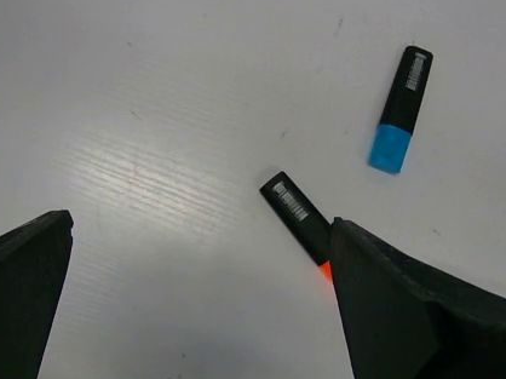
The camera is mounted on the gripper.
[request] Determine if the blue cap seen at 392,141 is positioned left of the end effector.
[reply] No.
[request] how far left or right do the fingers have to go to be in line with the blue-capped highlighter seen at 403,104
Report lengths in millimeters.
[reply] 150 mm right.
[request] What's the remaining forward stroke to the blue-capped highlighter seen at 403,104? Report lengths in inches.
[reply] 7.7 in.
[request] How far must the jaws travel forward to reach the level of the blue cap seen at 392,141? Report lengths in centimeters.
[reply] 17.0 cm.
